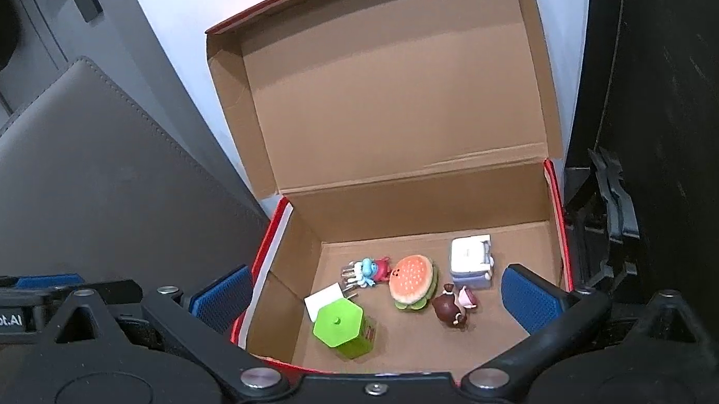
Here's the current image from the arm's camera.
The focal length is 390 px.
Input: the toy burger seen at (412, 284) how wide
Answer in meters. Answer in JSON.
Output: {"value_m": 0.05}
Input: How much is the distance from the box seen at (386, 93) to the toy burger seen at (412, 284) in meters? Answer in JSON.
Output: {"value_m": 0.19}
